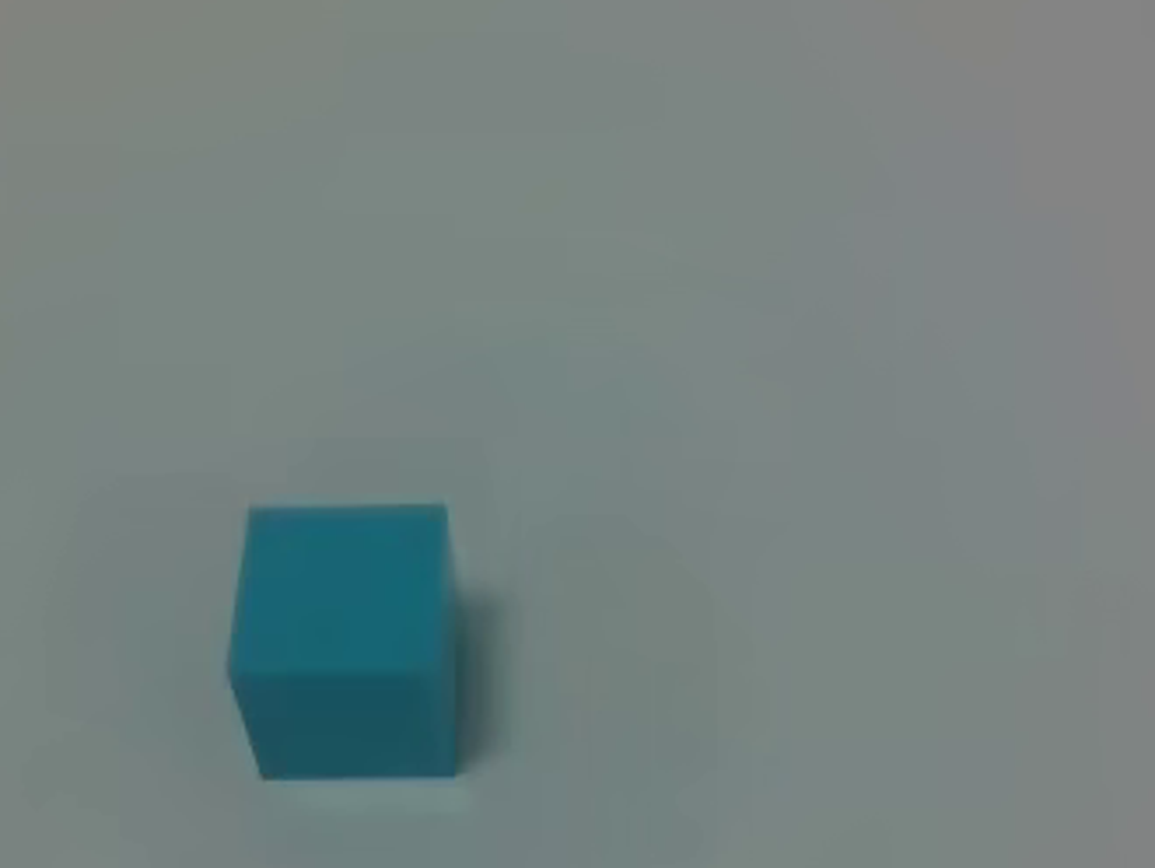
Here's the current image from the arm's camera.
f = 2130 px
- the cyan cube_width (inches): 1.7
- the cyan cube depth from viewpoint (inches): 15.9
